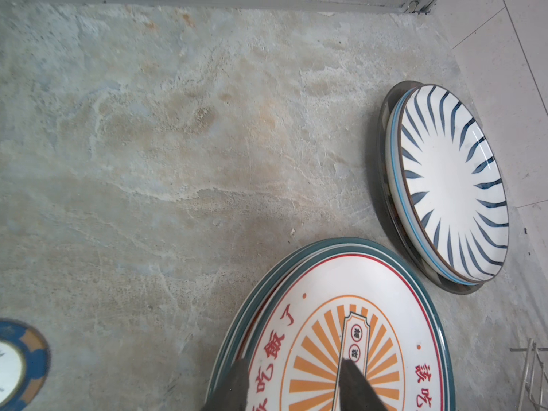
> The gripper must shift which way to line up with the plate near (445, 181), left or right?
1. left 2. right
2
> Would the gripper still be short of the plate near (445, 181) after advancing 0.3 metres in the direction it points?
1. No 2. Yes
1
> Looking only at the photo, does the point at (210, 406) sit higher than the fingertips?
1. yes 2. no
2
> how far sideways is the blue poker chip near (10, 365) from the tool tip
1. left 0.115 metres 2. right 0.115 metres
1
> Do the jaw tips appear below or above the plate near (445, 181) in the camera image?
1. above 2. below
2
